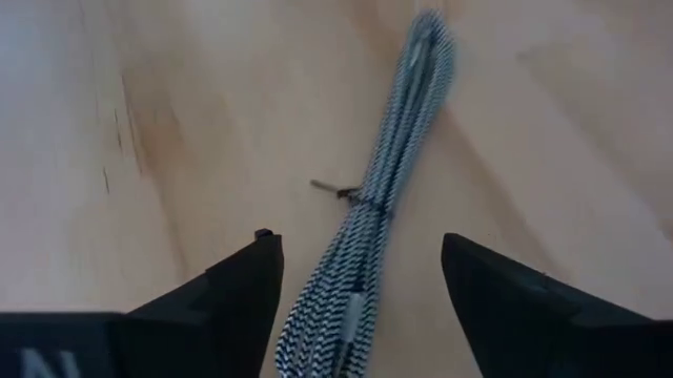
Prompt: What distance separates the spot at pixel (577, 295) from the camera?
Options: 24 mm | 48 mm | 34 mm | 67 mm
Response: 67 mm

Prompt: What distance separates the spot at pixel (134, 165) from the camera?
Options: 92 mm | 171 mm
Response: 171 mm

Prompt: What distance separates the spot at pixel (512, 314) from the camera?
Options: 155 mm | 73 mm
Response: 73 mm

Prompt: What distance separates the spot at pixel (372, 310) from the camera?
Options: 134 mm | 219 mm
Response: 134 mm

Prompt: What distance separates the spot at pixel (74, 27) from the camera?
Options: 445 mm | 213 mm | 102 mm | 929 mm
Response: 213 mm

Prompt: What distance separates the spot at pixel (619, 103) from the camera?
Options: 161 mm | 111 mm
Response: 161 mm

